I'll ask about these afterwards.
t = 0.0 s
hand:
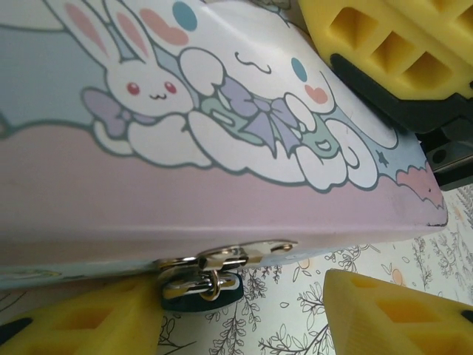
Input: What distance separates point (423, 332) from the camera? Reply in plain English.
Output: From where the picture was taken, point (423, 332) is about 58 mm away.
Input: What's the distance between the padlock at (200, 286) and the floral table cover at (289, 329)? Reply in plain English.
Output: From the padlock at (200, 286) to the floral table cover at (289, 329) it is 75 mm.
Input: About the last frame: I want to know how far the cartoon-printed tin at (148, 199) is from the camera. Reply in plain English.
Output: Measured from the camera, the cartoon-printed tin at (148, 199) is 44 mm away.
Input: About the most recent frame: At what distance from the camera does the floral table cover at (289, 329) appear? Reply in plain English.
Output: The range from the camera to the floral table cover at (289, 329) is 131 mm.
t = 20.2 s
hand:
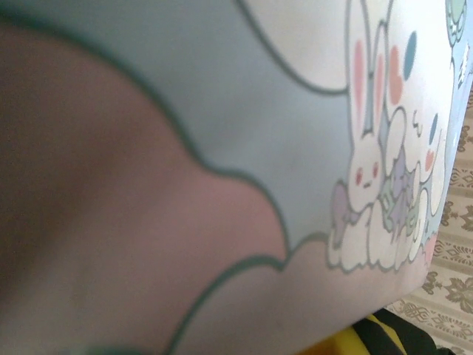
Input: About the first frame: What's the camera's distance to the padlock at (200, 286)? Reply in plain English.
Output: The range from the camera to the padlock at (200, 286) is 77 mm.
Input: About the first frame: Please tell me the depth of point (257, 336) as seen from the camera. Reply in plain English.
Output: The camera depth at point (257, 336) is 121 mm.
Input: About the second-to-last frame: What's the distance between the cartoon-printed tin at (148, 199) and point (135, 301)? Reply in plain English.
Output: The estimated distance from point (135, 301) to the cartoon-printed tin at (148, 199) is 41 mm.
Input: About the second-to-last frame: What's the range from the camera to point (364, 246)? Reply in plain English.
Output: Point (364, 246) lies at roughly 192 mm from the camera.
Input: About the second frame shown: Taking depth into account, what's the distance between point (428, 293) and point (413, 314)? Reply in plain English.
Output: distance from point (428, 293) to point (413, 314) is roughly 54 mm
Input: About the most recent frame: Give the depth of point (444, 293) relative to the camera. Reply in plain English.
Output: Point (444, 293) lies at roughly 542 mm from the camera.
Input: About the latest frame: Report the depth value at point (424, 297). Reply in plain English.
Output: Point (424, 297) sits 562 mm from the camera.
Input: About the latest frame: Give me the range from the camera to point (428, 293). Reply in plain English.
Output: The camera depth at point (428, 293) is 559 mm.
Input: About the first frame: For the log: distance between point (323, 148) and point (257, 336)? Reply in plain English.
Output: Point (323, 148) and point (257, 336) sit about 90 mm from each other.
